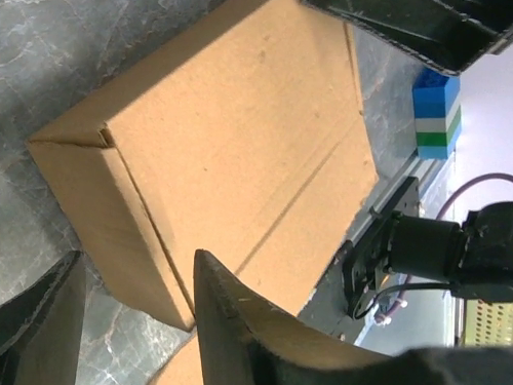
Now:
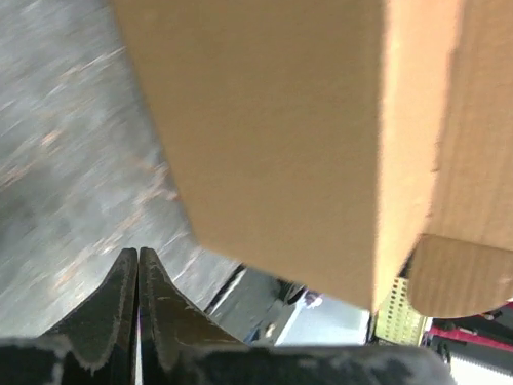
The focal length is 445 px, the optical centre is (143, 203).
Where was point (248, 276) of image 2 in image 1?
[319, 293]
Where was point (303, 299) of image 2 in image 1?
[372, 317]
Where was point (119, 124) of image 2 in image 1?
hidden
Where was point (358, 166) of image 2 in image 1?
moved
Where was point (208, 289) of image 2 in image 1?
hidden
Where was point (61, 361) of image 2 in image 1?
on the gripper
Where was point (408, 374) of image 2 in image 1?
on the gripper
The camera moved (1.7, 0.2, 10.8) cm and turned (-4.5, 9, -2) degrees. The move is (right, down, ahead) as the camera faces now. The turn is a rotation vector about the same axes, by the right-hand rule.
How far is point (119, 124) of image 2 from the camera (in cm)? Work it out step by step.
Match in image 1: hidden, so can't triangulate
Depth ≈ 16.8 cm
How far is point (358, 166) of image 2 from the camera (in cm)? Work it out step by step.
Match in image 1: it moved, so can't triangulate
Depth ≈ 13.2 cm
